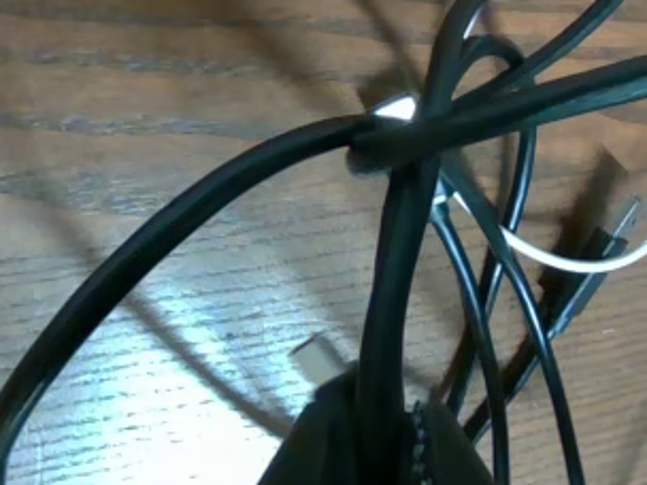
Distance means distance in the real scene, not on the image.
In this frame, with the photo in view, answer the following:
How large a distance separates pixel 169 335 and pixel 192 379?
1.4cm

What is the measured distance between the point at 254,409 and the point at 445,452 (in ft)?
0.382

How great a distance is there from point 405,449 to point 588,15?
0.138 m

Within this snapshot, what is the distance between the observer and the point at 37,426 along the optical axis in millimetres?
174

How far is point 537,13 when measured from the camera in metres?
0.178

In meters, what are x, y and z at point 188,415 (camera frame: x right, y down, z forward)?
(-0.034, 0.044, 0.183)

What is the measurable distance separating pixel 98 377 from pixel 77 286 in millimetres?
24

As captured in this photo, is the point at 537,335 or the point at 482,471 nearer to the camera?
the point at 482,471

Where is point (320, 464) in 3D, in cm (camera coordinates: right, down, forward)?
(0.0, 2.4, 7.5)

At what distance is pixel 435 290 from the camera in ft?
0.632

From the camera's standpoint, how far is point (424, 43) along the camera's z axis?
0.172 m

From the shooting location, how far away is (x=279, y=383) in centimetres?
18.8

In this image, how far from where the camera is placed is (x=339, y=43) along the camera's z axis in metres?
0.166

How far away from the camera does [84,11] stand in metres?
0.150

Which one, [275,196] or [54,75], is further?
[275,196]

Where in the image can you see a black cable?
[392, 260]

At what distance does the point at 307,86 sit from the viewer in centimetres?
16.7

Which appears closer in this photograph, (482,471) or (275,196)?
(482,471)
